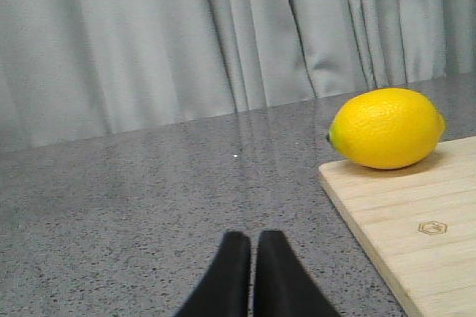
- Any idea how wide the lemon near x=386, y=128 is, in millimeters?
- 88 millimetres
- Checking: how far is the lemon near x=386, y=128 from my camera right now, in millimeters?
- 373 millimetres
